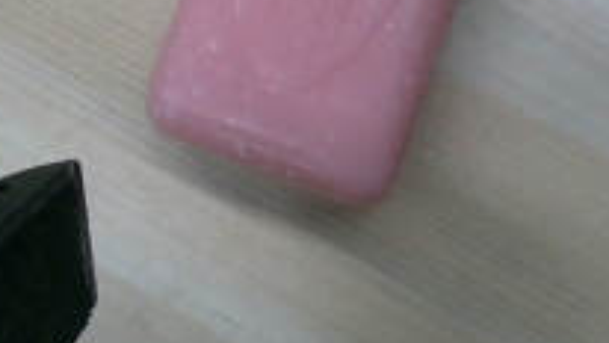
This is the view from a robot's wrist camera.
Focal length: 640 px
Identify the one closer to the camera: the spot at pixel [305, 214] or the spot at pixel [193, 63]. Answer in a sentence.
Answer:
Comparing the spot at pixel [305, 214] with the spot at pixel [193, 63], the nearer to the camera is the spot at pixel [193, 63].
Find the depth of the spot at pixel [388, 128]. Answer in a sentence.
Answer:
The spot at pixel [388, 128] is at a depth of 0.123 m.
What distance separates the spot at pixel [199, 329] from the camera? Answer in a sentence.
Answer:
The distance between the lens and the spot at pixel [199, 329] is 0.156 m.
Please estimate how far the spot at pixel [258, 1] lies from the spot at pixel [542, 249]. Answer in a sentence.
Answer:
From the spot at pixel [258, 1] to the spot at pixel [542, 249] it is 0.084 m.
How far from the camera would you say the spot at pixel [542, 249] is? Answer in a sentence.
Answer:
In camera coordinates, the spot at pixel [542, 249] has a depth of 0.145 m.
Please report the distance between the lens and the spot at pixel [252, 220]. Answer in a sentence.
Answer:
The depth of the spot at pixel [252, 220] is 0.154 m.
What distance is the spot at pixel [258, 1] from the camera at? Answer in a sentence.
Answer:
The range from the camera to the spot at pixel [258, 1] is 0.124 m.
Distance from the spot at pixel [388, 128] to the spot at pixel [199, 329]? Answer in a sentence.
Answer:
Taking depth into account, the spot at pixel [199, 329] and the spot at pixel [388, 128] are 0.070 m apart.
